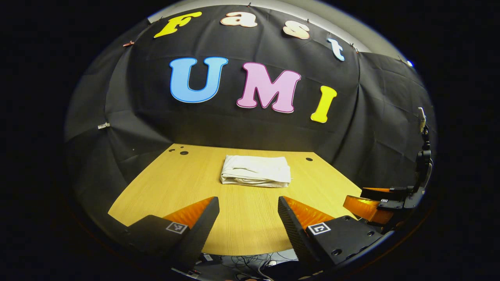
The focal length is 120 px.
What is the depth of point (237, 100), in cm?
66.0
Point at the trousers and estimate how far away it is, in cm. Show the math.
Pixel: (256, 170)
Edges: (221, 170), (290, 172)
Apparent span = √((290 − 221)² + (172 − 170)²) = 69 px
Physical span ≈ 31.5 cm
Depth = focal length × physical span / apparent span = 120 × 31.5 / 69 = 54.8 cm
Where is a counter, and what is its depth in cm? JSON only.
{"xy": [168, 187], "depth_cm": 40.5}
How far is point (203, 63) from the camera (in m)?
0.517
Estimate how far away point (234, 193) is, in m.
0.459
